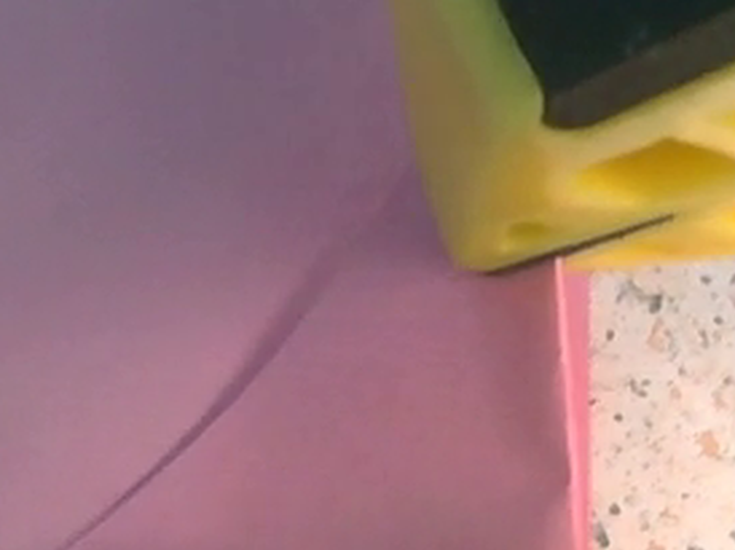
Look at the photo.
Estimate the camera's range to the surface at column 360, row 167.
(A) 3.7 cm (B) 7.5 cm (C) 15.4 cm
(C)

Can you measure the surface at column 194, row 258 to the surface at column 706, row 159?
(A) 8.8 cm (B) 6.2 cm
(A)

How long would a straight line from the surface at column 245, row 68 to the surface at column 655, row 317 be?
(A) 7.2 cm (B) 4.2 cm
(A)

Where along the depth axis is the surface at column 328, row 154, counting from the camera?
(A) 15.5 cm (B) 9.8 cm
(A)

How far from the camera would you say the surface at column 73, row 63 is?
(A) 61.4 cm (B) 31.1 cm (C) 8.0 cm (D) 15.7 cm
(D)

Camera-wise, the surface at column 706, row 159 or the surface at column 194, row 258, which is closer?
(A) the surface at column 706, row 159 (B) the surface at column 194, row 258
(A)

the depth at the surface at column 655, row 317?
(A) 24.6 cm (B) 5.9 cm (C) 9.5 cm (D) 15.3 cm
(D)

